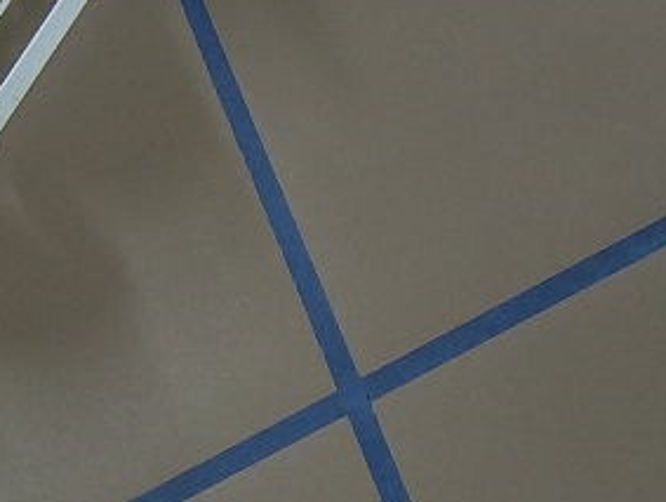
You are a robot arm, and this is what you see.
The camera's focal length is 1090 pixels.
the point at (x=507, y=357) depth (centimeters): 39.9
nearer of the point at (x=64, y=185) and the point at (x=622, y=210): point at (x=622, y=210)
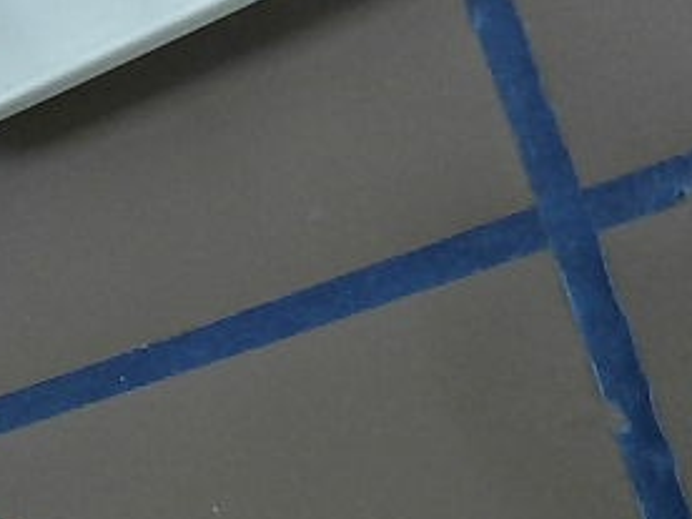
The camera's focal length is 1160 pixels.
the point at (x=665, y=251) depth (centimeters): 26.1
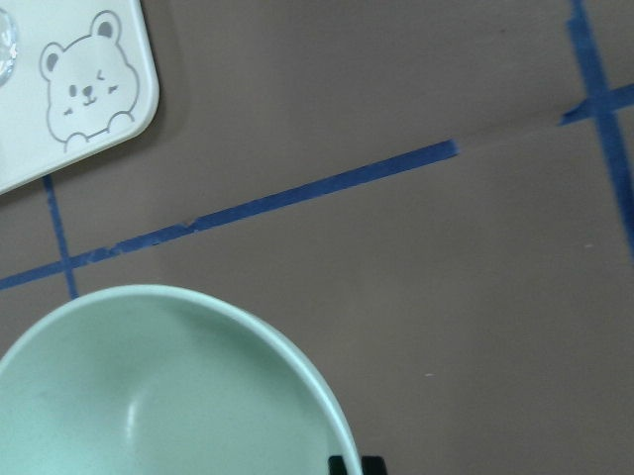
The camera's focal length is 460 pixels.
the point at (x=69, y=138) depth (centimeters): 37.0
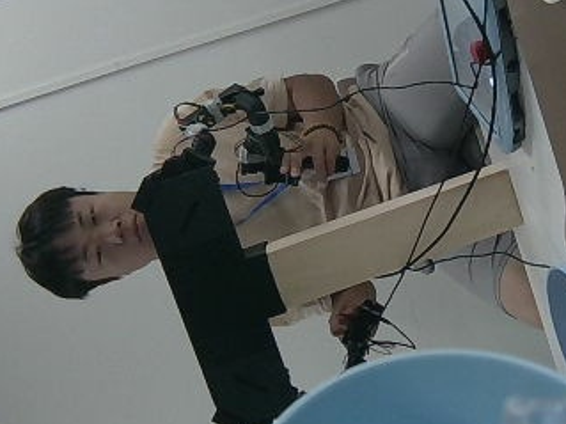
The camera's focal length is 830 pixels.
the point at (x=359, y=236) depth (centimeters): 125.9
